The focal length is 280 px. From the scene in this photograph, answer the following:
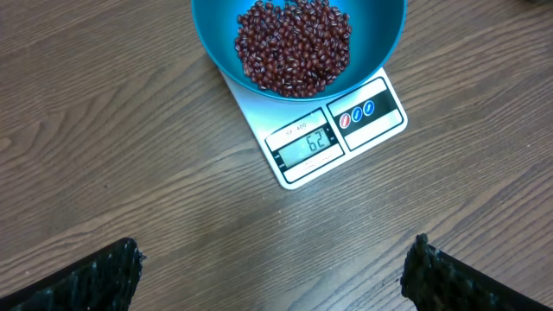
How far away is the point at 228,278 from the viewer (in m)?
0.295

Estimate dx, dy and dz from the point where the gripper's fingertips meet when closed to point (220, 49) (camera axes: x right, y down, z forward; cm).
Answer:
(-5.0, -12.8, 15.3)

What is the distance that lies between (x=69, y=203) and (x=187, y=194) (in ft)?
0.420

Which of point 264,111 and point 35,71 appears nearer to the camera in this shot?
point 264,111

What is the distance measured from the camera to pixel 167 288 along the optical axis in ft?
0.962

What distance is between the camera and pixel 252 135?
0.309m

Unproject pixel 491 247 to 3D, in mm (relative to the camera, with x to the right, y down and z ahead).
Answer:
(231, 99, 301)

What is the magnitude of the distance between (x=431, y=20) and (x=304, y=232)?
11.20 inches

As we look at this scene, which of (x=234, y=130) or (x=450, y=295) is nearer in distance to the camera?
(x=450, y=295)

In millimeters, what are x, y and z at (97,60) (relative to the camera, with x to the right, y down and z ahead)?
(-206, -110, 316)

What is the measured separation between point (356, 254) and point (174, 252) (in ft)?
0.636

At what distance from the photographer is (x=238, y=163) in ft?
1.003

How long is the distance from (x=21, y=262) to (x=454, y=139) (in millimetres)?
487

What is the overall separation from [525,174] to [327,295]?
257 mm

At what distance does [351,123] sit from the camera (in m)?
0.293

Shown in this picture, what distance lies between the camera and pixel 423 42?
0.321 metres

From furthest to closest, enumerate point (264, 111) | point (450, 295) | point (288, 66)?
point (264, 111) → point (288, 66) → point (450, 295)

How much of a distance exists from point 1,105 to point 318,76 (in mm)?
351

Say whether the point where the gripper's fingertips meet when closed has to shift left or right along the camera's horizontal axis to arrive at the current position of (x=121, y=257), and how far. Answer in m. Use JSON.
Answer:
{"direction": "left", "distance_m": 0.047}

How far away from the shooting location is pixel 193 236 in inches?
11.74

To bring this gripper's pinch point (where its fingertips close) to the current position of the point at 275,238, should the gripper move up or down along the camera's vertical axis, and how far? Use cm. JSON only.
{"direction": "down", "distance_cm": 5.4}

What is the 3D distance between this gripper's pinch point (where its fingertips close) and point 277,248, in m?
0.213

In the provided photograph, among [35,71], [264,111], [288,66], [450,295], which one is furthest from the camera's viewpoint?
[35,71]

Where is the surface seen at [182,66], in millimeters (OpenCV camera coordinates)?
(-107, -101, 316)

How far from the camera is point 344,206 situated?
30.3cm

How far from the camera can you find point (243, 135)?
1.013 ft

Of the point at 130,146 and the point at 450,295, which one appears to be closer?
the point at 450,295
